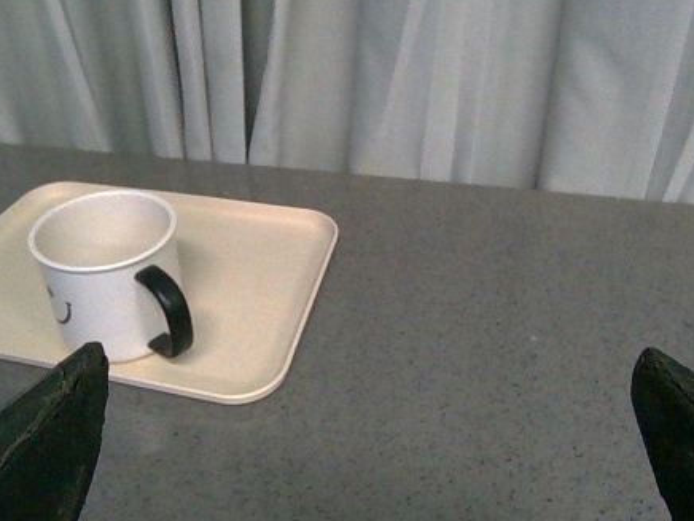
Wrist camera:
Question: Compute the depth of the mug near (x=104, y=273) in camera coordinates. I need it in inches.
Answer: Roughly 15.0 inches.

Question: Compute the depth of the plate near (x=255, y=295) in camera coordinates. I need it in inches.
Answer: Roughly 19.6 inches.

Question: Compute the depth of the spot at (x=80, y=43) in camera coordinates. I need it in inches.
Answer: Roughly 24.9 inches.

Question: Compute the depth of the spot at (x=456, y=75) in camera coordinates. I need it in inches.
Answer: Roughly 22.4 inches.

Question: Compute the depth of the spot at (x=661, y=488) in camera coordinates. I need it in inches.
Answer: Roughly 3.7 inches.

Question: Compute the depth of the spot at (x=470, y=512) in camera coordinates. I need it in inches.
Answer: Roughly 13.8 inches.

